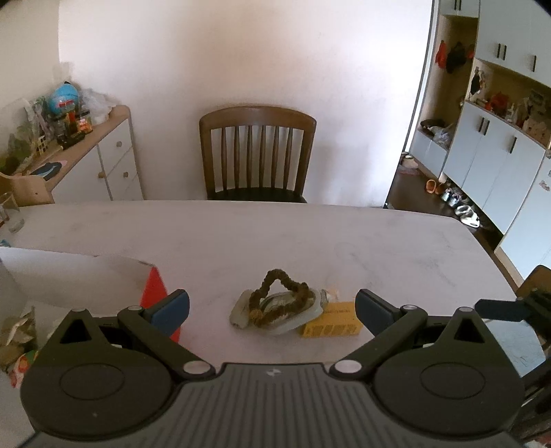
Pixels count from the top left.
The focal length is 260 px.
Q1. Which one is closer up, the spot at pixel column 122, row 296 or the spot at pixel column 432, row 69?
A1. spot at pixel column 122, row 296

Q2. Out of the spot at pixel column 238, row 327 and the spot at pixel column 243, row 217, which one is the farther away?
A2. spot at pixel column 243, row 217

Q3. Order the spot at pixel column 431, row 223 and the spot at pixel column 54, row 291 by distance to the camera: which is closest?
A3. spot at pixel column 54, row 291

Q4. distance from camera to the spot at pixel column 200, row 246, in m?
A4. 0.382

